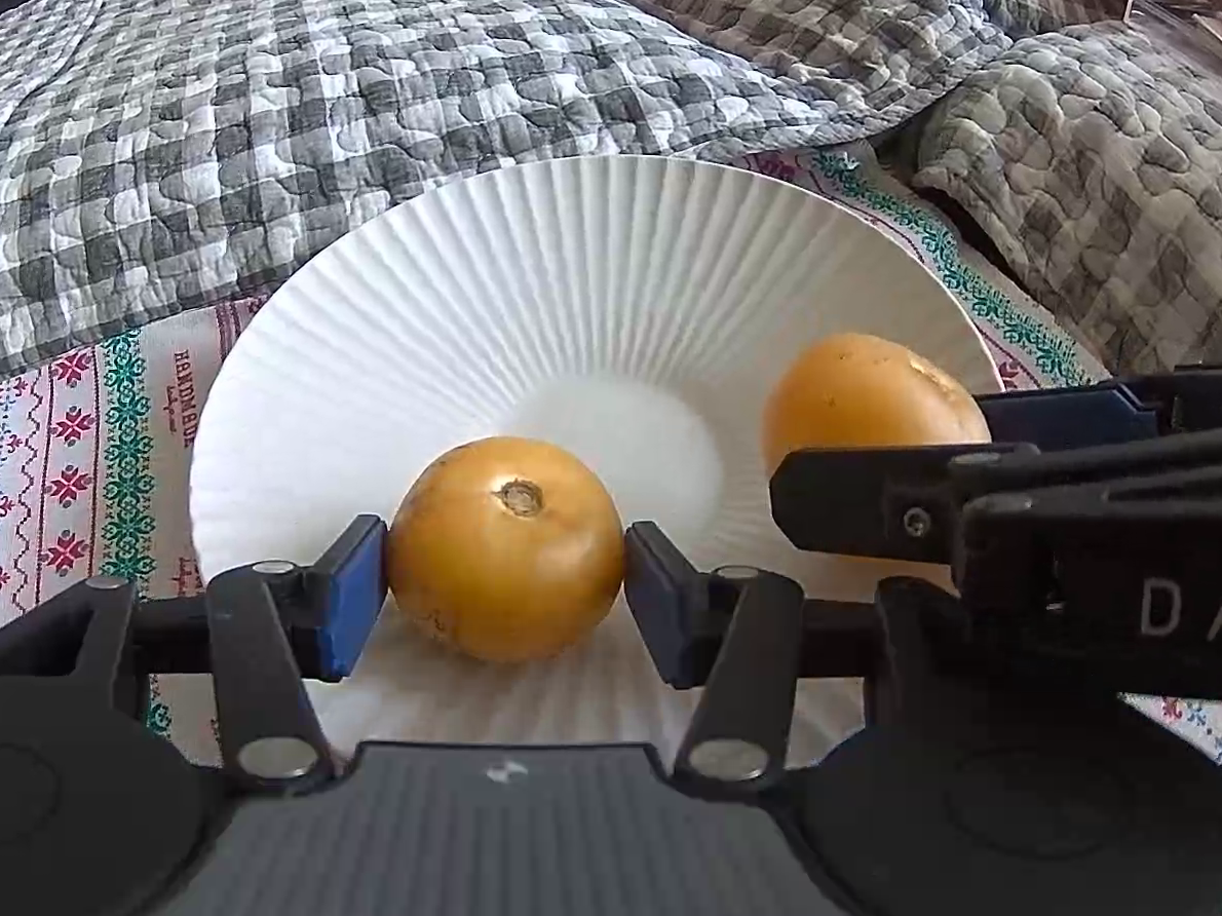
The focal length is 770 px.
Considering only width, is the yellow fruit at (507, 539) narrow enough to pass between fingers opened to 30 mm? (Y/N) N
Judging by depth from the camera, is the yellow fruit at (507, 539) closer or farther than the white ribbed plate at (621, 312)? closer
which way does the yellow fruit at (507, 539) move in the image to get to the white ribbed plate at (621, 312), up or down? up
